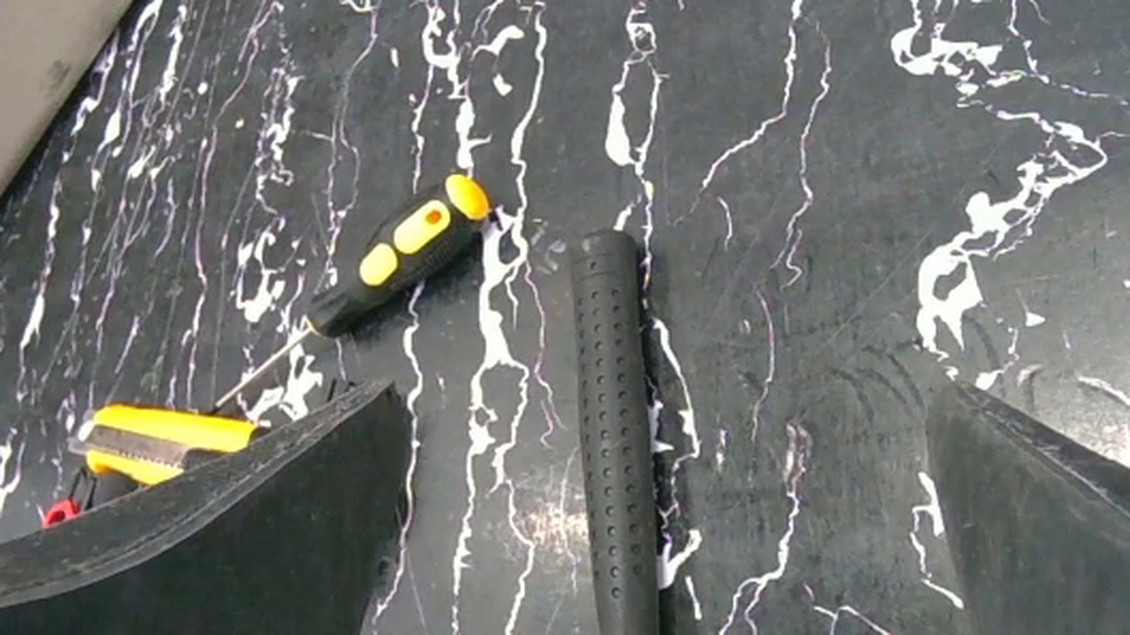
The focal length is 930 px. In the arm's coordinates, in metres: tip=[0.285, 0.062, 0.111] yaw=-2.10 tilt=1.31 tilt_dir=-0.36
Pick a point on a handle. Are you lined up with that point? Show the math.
Handle: pixel (608, 273)
Spot straight below the gripper: (876, 488)
Error right in the picture ~ -0.071 m
Error up in the picture ~ 0.068 m
Picture right, in the arm's axes = (cos(yaw), sin(yaw)) = (cos(-2.10), sin(-2.10)) = (-0.505, -0.863)
Picture up, in the arm's axes = (-sin(yaw), cos(yaw)) = (0.863, -0.505)
Move = error right * picture right + error up * picture up = -0.071 * (-0.505, -0.863) + 0.068 * (0.863, -0.505) = (0.095, 0.027) m
Goal = tip + move = (0.285, 0.062) + (0.095, 0.027) = (0.380, 0.089) m
Length of the move = sqrt(0.095**2 + 0.027**2) = 0.099 m
Lined up (within 0.02 m)? 0.099 >= 0.02, so no
